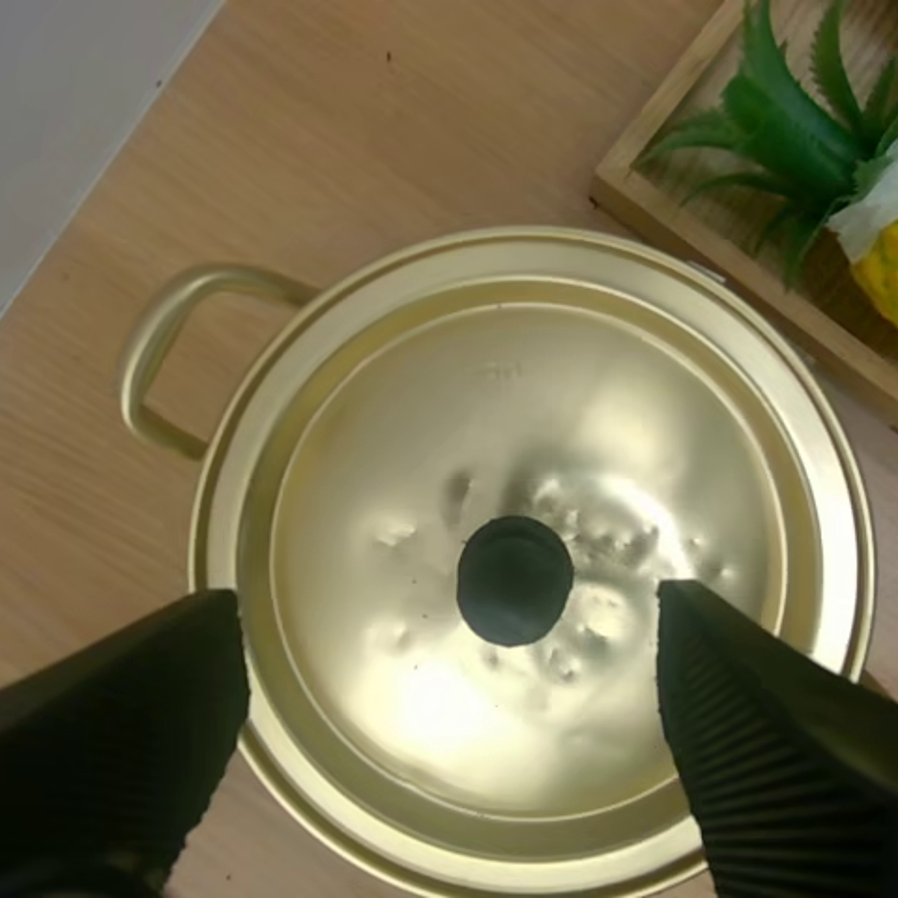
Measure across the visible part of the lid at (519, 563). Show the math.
Real size ≈ 16.9 cm
Edges: (305, 827), (736, 297)
Size in pixels = √((736 - 305)² + (827 - 297)²) = 683 px
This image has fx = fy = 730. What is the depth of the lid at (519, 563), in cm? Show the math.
Distance = focal length · real size / size in pixels = 730 · 16.9 / 683 = 18.1 cm
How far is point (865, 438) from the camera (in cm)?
25.0
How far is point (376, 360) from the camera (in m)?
0.187
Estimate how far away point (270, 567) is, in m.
0.190
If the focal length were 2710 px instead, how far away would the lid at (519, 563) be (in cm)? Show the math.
Distance = focal length · real size / size in pixels = 2710 · 16.9 / 683 = 67.1 cm
